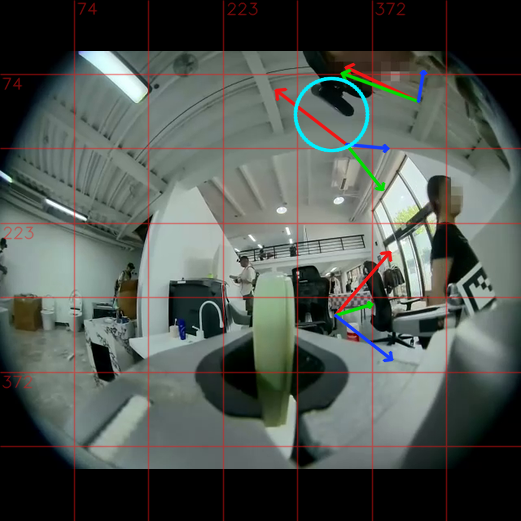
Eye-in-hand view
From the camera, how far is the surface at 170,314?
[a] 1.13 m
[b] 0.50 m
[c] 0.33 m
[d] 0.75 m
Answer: [a] 1.13 m
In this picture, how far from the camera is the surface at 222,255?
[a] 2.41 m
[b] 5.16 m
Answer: [a] 2.41 m
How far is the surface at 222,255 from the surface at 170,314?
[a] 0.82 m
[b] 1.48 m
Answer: [b] 1.48 m
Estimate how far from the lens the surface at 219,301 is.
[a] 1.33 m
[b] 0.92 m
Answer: [a] 1.33 m
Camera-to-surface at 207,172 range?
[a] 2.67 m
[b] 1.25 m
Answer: [b] 1.25 m
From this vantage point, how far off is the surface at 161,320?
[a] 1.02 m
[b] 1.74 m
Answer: [a] 1.02 m
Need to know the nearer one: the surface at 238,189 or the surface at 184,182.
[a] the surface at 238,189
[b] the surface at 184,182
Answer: [b] the surface at 184,182
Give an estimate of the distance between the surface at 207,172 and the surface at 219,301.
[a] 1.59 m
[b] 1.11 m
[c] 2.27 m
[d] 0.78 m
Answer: [a] 1.59 m
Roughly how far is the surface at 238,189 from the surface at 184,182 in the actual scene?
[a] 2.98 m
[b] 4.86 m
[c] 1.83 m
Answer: [b] 4.86 m
